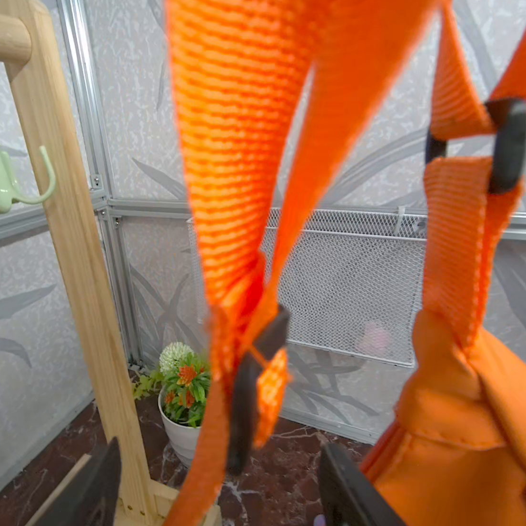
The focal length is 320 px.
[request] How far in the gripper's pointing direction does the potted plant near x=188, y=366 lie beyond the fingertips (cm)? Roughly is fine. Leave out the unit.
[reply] 30
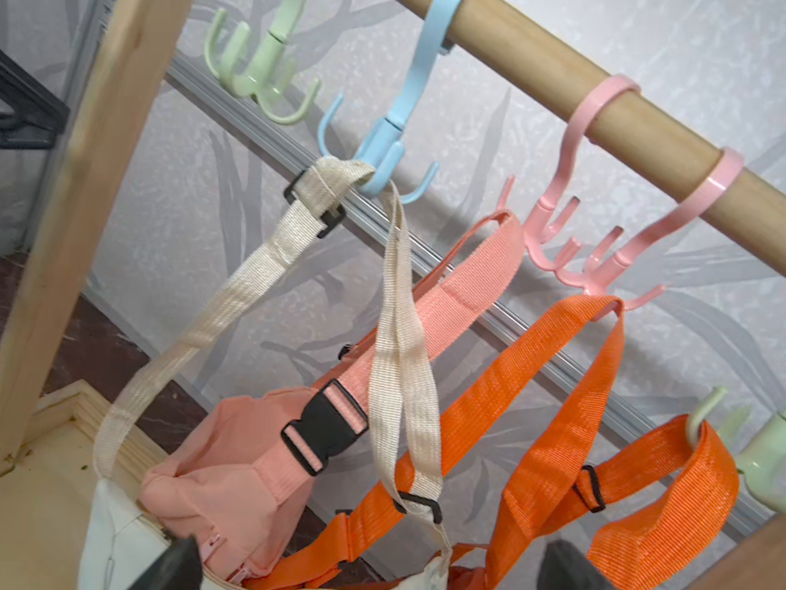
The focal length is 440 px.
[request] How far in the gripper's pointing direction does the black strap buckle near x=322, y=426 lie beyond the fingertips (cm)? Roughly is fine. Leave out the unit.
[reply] 19
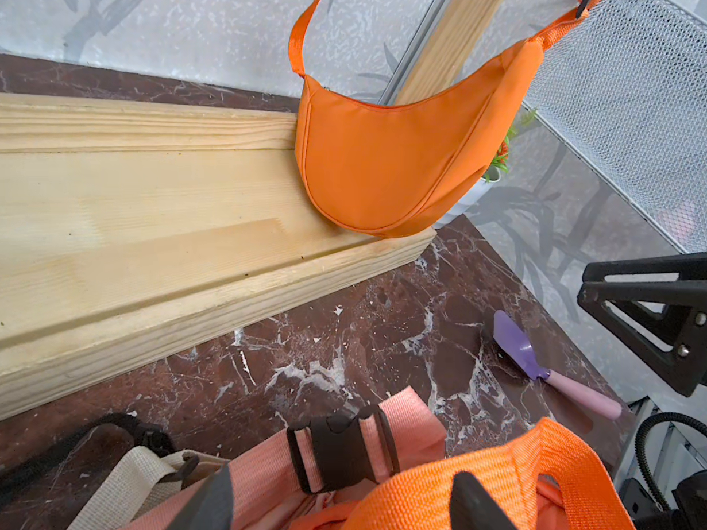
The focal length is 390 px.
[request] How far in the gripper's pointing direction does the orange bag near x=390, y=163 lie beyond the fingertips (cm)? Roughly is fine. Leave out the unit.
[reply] 38
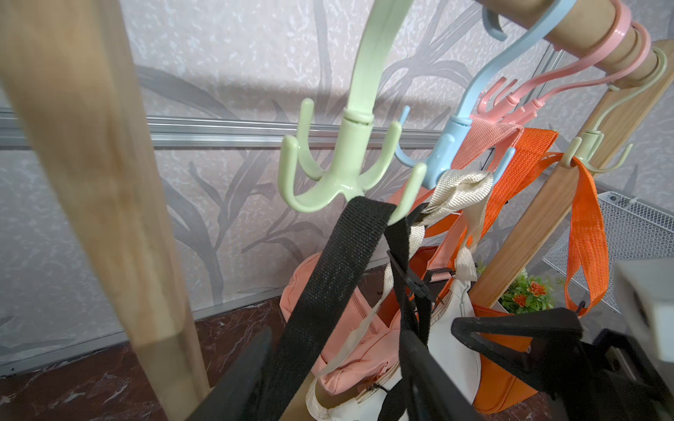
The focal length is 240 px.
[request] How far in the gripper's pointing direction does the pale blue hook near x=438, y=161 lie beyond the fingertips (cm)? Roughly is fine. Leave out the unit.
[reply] 10
